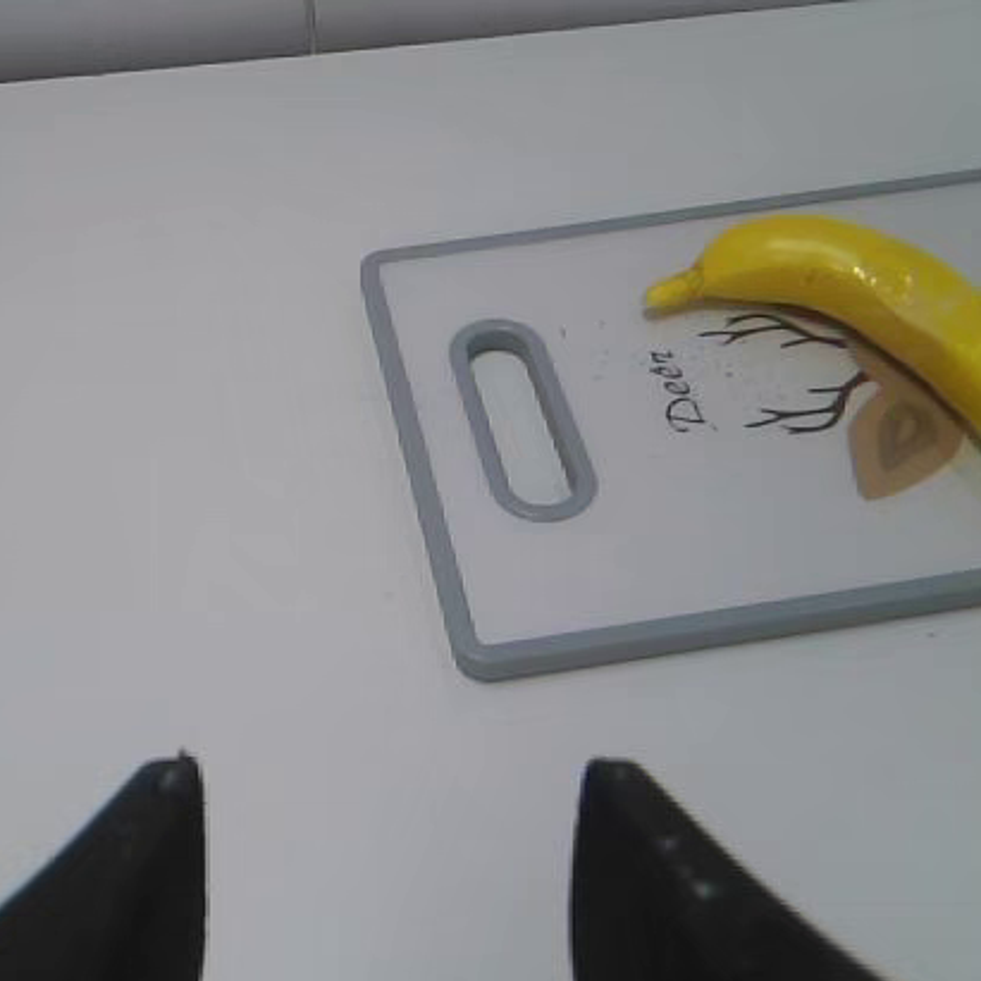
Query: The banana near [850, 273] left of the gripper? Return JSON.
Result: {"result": false}
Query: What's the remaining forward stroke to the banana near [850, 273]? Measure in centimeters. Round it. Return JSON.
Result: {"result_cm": 37}
